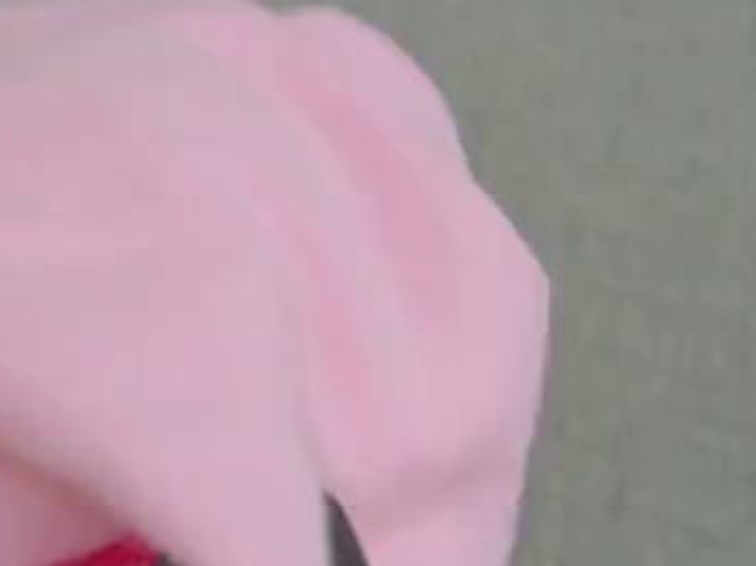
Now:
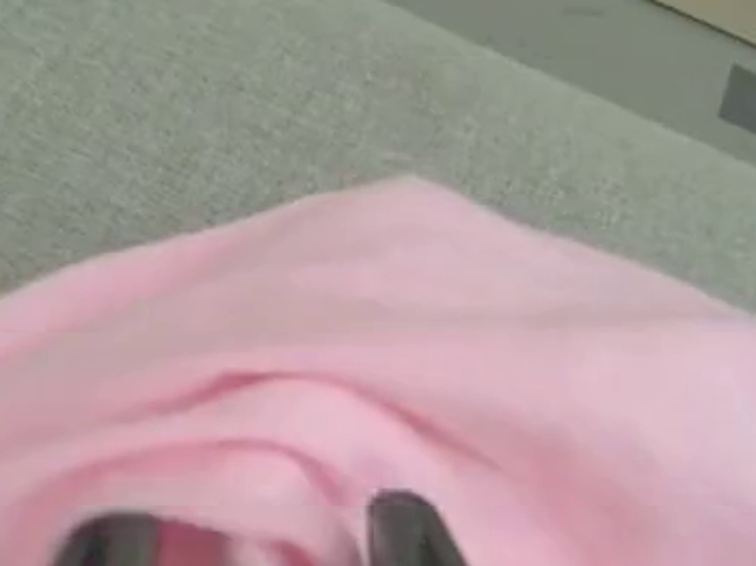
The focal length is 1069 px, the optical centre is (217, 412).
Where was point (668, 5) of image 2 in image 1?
out of view
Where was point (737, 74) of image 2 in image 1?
out of view
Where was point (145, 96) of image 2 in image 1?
out of view
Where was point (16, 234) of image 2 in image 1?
out of view
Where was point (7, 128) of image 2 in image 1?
out of view
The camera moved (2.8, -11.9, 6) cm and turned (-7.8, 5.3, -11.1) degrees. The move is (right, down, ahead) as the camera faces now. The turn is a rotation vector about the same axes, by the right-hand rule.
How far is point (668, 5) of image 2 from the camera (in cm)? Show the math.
Match in image 1: out of view, so can't triangulate
Depth by eye: about 71.9 cm
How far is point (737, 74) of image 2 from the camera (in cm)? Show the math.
Match in image 1: out of view, so can't triangulate
Depth by eye: about 71.0 cm
